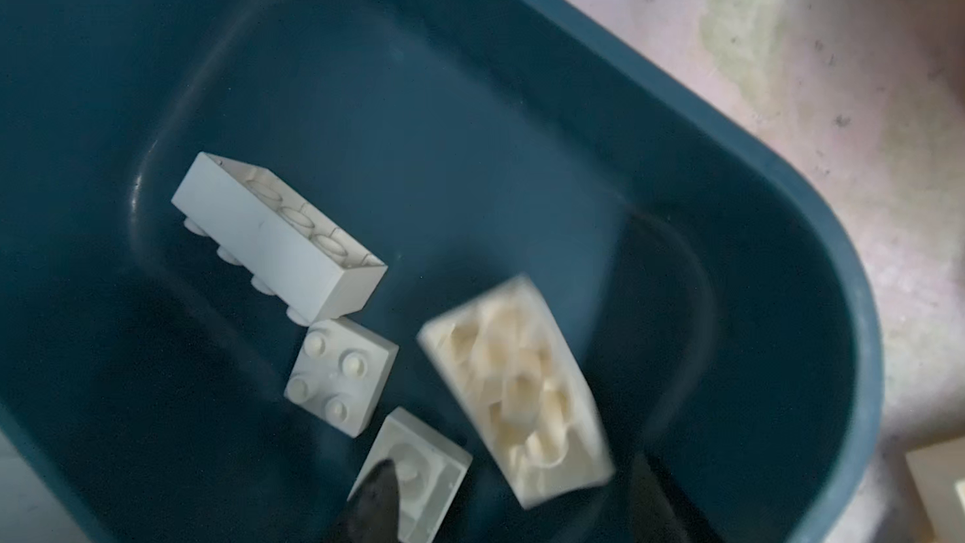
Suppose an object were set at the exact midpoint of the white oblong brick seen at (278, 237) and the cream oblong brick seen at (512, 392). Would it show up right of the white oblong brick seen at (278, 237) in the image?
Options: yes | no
yes
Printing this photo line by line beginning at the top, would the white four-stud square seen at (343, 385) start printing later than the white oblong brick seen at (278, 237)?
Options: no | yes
yes
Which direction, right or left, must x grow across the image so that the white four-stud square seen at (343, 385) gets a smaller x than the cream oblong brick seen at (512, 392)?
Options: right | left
right
